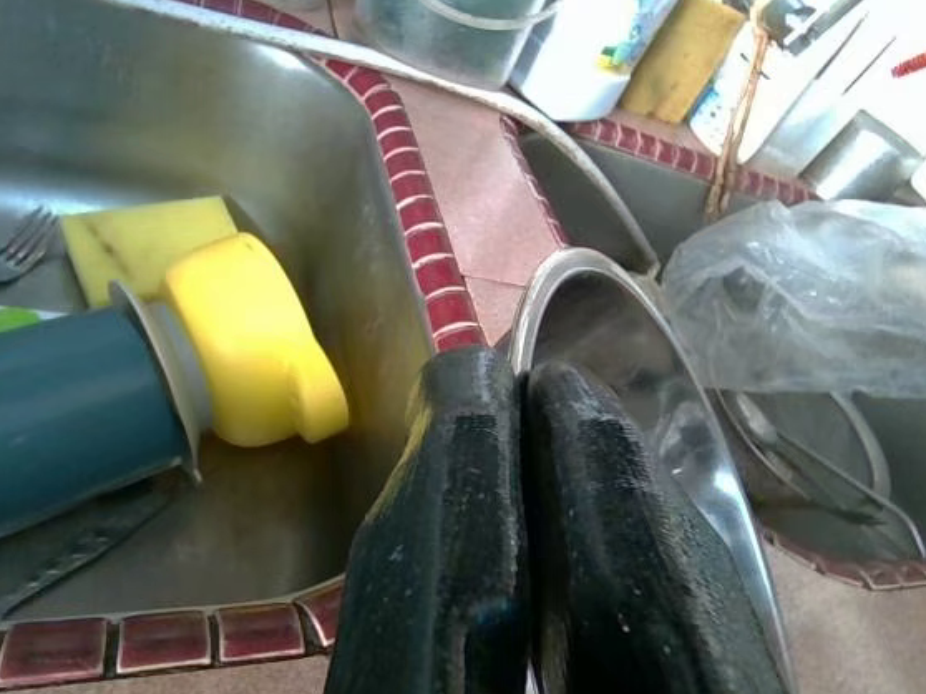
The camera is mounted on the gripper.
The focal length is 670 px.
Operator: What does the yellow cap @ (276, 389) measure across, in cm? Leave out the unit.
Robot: 4.9
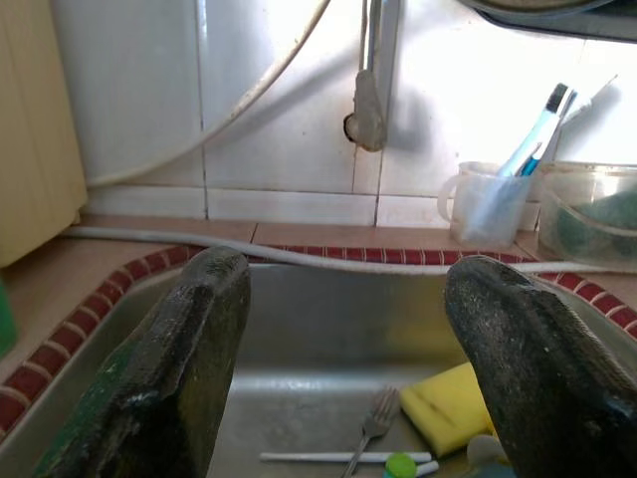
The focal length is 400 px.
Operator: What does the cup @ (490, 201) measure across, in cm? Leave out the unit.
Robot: 8.6
